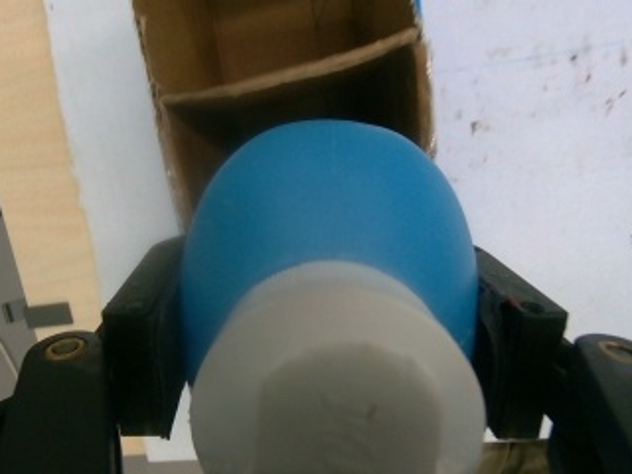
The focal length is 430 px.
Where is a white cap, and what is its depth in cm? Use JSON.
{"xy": [336, 390], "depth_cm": 5.4}
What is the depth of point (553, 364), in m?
0.072
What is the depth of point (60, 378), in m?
0.061
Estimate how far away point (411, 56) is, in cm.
15.2
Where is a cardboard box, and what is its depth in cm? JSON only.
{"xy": [259, 64], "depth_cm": 30.8}
